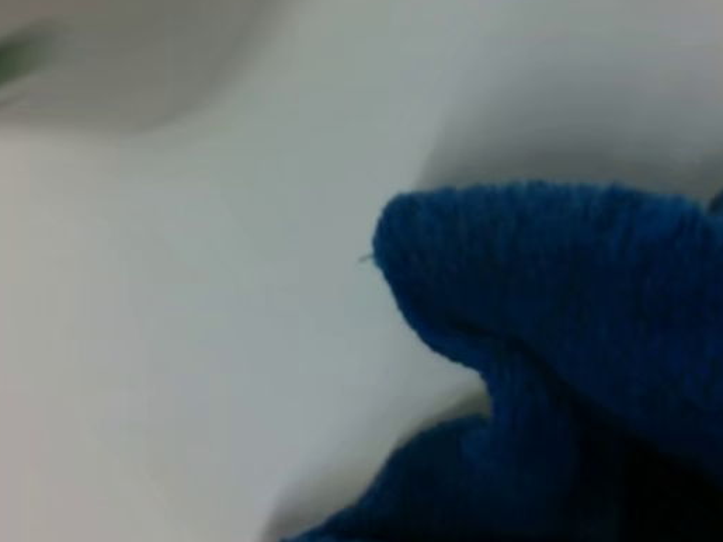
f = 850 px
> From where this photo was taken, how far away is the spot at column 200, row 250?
0.133 m
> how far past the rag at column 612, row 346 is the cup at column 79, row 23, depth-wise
0.033 m
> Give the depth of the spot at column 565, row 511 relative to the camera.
0.116 m
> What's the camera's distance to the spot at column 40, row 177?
0.138 m
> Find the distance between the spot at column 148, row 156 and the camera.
0.135 m
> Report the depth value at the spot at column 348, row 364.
0.128 m
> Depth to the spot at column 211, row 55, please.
0.132 m
